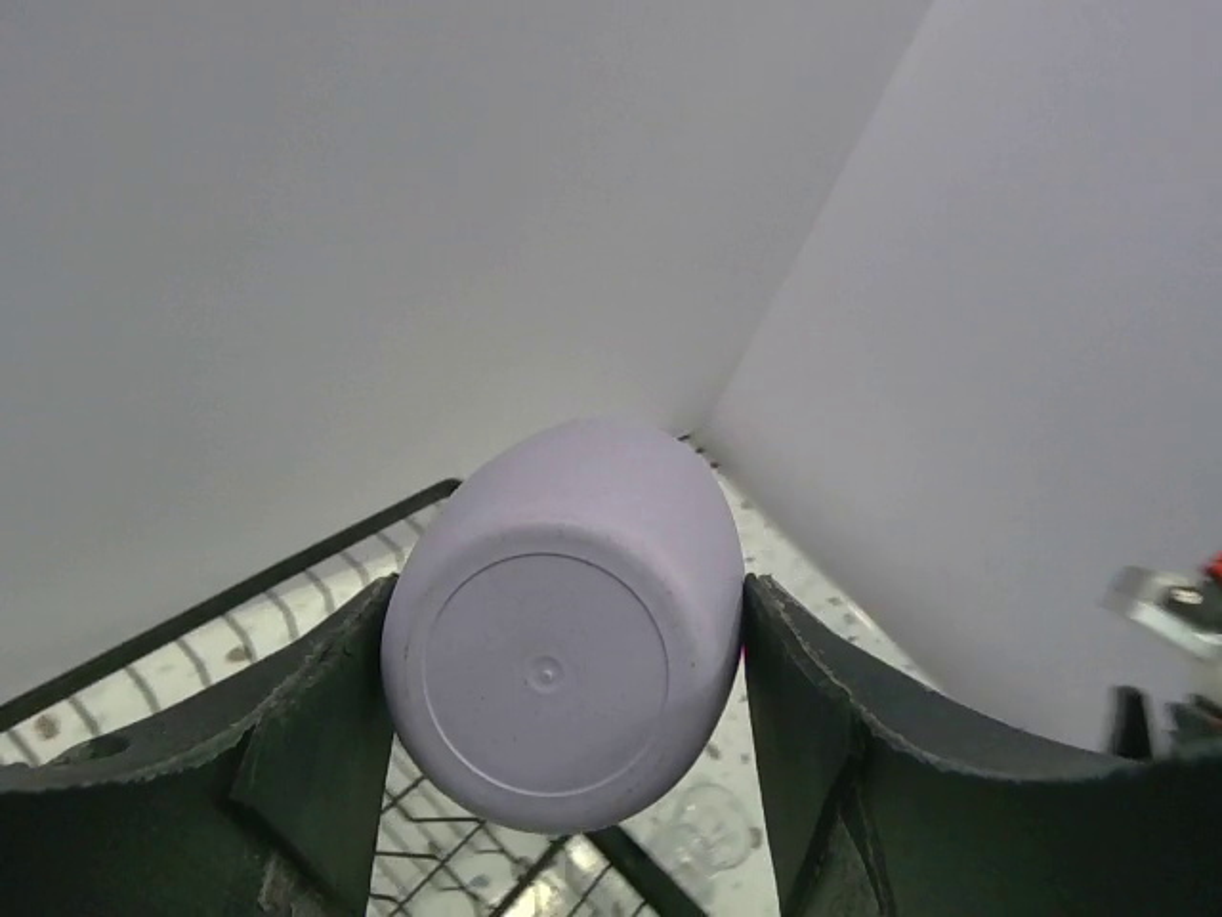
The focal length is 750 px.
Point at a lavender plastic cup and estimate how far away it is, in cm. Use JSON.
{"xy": [562, 631], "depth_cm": 10.8}
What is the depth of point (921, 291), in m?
0.78
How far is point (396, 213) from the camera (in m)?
0.47
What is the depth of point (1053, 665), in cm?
78.7
